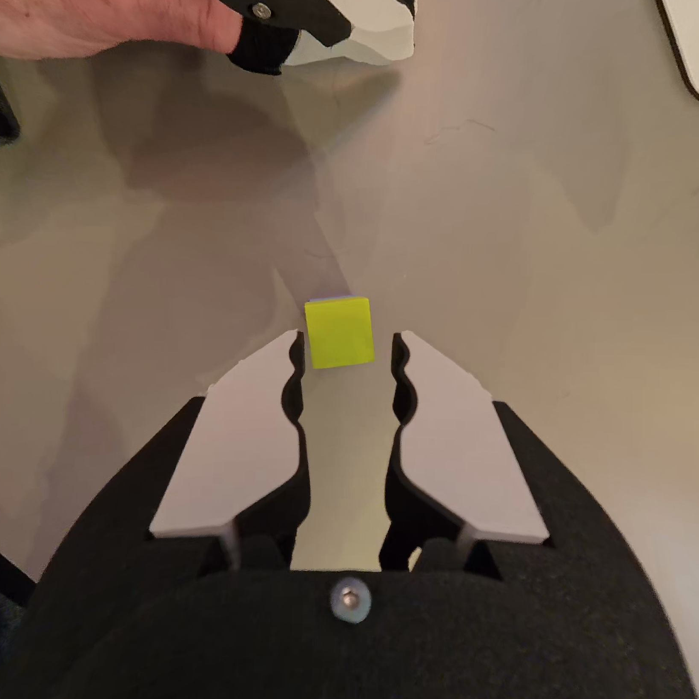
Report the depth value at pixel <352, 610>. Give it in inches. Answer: roughly 2.0 in
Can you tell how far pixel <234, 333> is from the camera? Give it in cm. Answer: roughly 20.4 cm
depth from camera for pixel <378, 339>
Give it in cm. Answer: roughly 21.2 cm
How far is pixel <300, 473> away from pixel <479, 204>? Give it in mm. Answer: roughly 191 mm
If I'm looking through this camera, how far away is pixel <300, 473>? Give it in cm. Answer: roughly 7.1 cm
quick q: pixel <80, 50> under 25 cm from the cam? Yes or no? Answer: yes
